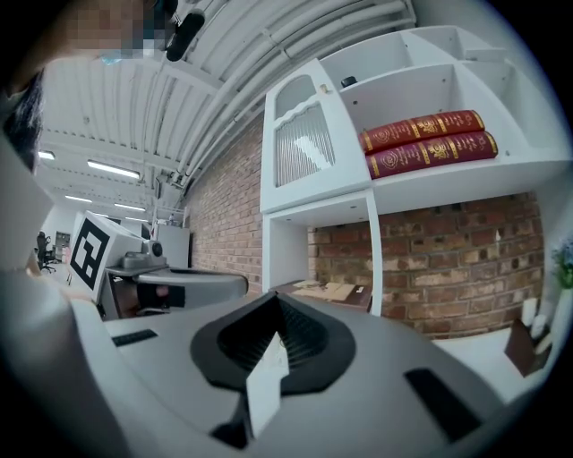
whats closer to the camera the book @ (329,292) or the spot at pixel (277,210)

book @ (329,292)

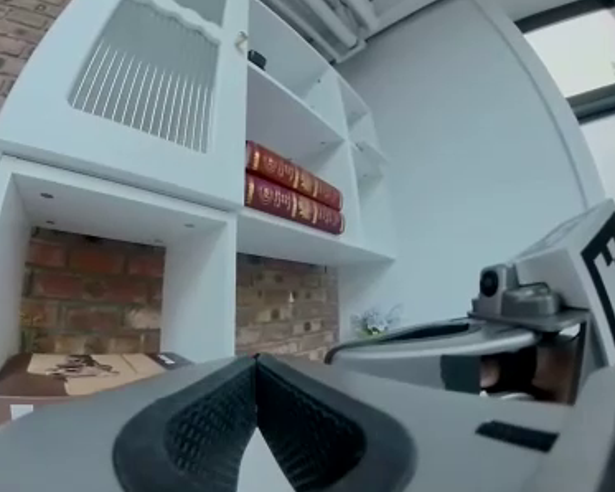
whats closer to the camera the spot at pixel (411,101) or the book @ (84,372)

book @ (84,372)

